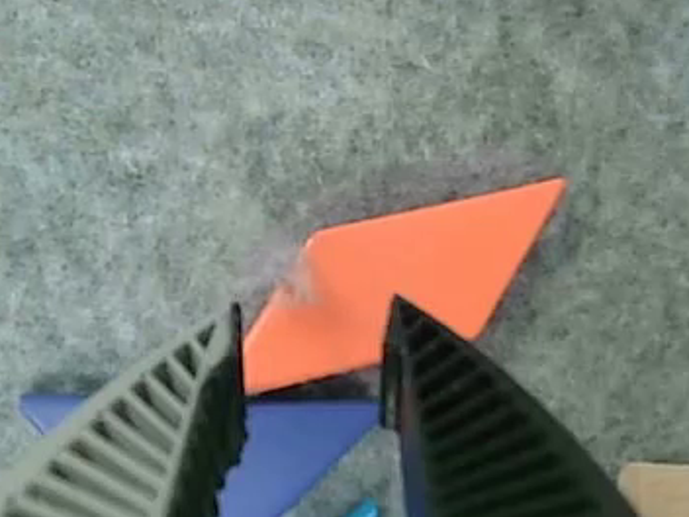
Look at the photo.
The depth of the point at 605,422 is 17cm.
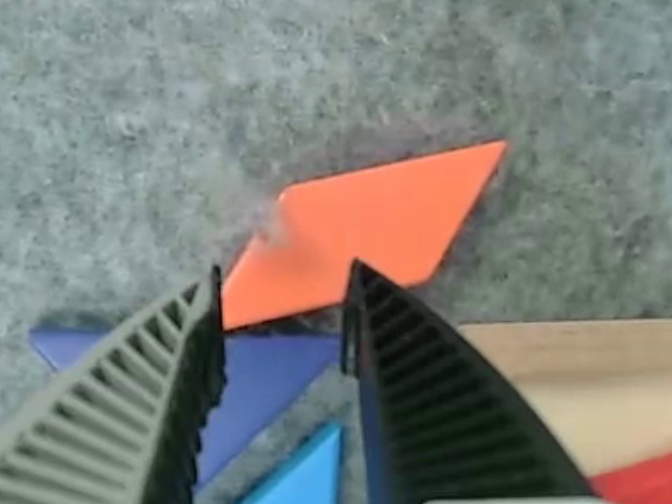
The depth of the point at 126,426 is 9cm.
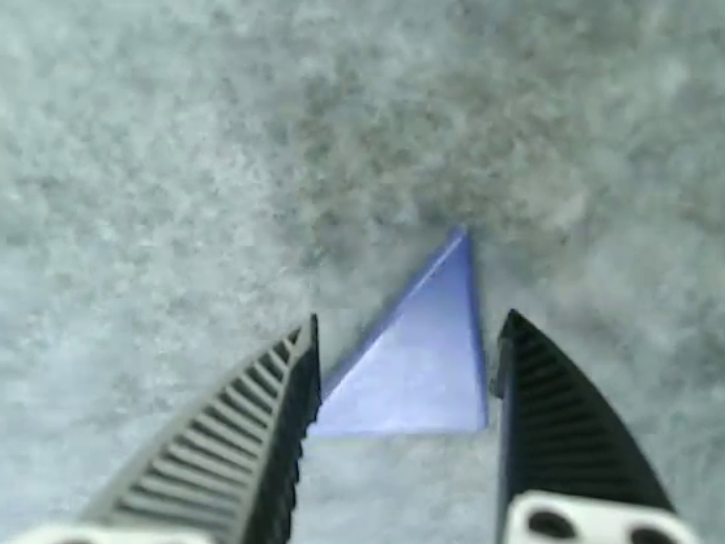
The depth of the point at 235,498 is 8cm.
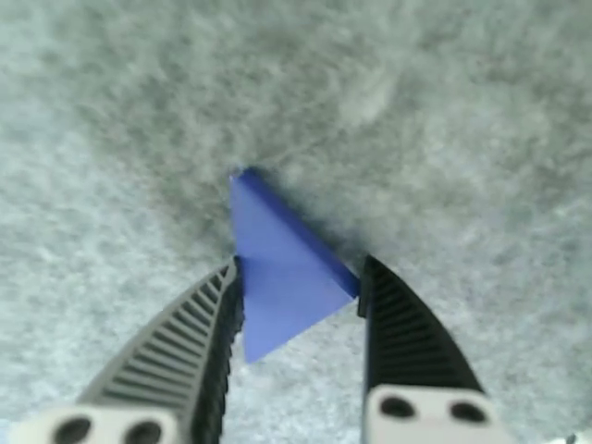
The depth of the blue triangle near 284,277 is 11cm.
